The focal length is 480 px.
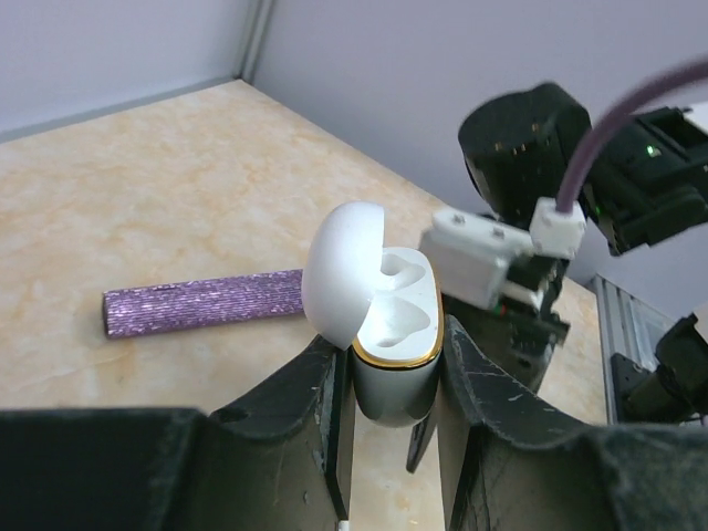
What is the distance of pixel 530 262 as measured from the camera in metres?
0.21

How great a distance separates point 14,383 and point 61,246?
0.14 m

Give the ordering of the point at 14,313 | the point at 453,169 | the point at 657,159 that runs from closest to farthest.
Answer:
the point at 657,159 → the point at 14,313 → the point at 453,169

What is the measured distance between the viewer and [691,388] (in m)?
0.48

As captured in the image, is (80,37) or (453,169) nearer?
(80,37)

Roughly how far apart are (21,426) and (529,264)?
0.20 m

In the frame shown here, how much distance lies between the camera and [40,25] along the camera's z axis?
1.664ft

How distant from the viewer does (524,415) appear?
78 mm

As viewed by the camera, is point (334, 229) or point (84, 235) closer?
point (334, 229)

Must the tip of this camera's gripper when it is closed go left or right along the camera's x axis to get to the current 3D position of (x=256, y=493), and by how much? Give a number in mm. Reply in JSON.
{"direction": "left", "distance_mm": 23}

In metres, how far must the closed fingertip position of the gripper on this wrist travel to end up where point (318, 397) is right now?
0.06

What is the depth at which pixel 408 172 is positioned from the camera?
0.86m

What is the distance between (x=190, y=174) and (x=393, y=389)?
52.9 centimetres

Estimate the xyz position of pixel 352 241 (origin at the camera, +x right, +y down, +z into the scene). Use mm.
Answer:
(0, -5, 109)

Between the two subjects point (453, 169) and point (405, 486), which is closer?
point (405, 486)

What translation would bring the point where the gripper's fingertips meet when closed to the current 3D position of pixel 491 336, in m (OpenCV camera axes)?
(0.061, 0.019, 0.103)

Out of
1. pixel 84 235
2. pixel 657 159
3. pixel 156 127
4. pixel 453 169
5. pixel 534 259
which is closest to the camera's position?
pixel 534 259

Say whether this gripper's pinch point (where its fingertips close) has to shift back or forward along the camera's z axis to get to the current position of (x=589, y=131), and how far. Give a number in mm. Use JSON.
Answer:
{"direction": "forward", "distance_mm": 98}

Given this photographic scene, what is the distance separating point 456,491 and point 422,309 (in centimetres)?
4.3

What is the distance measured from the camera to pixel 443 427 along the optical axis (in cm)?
11.0

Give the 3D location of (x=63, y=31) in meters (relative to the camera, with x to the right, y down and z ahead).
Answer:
(-0.308, -0.250, 0.533)

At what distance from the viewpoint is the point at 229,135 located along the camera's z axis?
67.9cm

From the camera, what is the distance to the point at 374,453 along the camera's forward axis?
1.301 feet

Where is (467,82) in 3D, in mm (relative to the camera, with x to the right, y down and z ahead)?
(182, -293, 751)

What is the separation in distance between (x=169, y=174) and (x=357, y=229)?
509 millimetres

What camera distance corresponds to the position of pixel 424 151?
0.83m

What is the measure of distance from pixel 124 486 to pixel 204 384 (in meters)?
0.38
